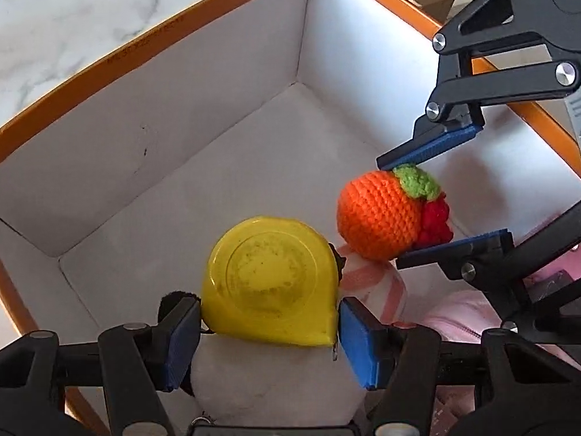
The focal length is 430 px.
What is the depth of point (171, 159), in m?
0.257
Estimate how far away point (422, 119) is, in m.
0.161
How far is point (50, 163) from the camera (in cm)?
18.1
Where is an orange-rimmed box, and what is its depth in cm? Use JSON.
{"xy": [133, 49], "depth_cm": 17.0}
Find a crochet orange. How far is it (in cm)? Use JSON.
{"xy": [378, 216], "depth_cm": 17.1}
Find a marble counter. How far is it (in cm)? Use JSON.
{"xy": [41, 11], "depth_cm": 34.0}
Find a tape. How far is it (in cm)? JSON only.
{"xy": [272, 282], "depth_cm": 15.2}
